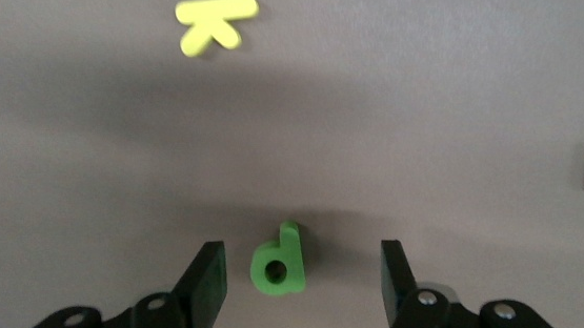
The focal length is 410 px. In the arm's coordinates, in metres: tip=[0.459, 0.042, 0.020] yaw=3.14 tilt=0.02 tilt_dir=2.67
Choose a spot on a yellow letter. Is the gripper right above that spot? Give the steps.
Yellow letter: at (215, 22)
Going straight down, the gripper lands at: (304, 232)
Error right in the image: about -0.035 m
Error up in the image: about 0.095 m
Image right, in the arm's axes = (cos(yaw), sin(yaw)) = (cos(3.14), sin(3.14)) = (-1.000, 0.002)
Image up, in the arm's axes = (-sin(yaw), cos(yaw)) = (-0.002, -1.000)
Move = error right * image right + error up * image up = -0.035 * (-1.000, 0.002) + 0.095 * (-0.002, -1.000) = (0.035, -0.095) m
Target = tip + move = (0.459, 0.042) + (0.035, -0.095) = (0.494, -0.053) m
Length of the move = sqrt(0.035^2 + (-0.095)^2) = 0.101 m
Lined up (within 0.02 m)? 0.101 >= 0.02, so no
